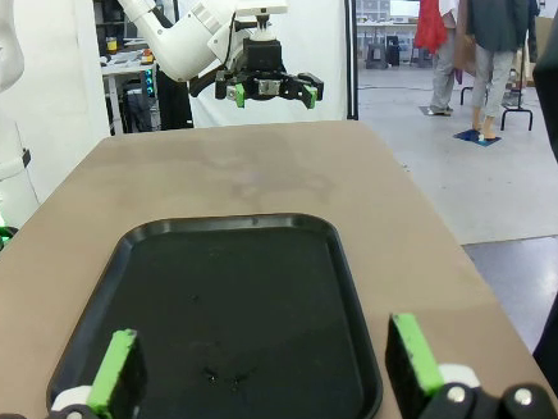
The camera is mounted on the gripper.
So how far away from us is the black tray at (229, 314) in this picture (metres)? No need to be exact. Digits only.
0.43
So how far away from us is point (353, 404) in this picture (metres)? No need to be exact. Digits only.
0.33
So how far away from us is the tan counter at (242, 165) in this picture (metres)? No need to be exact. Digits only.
0.77
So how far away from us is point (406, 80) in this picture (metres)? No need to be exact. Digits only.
5.93
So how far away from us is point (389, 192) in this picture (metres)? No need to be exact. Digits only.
0.67
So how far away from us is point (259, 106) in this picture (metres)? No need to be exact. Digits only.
2.40
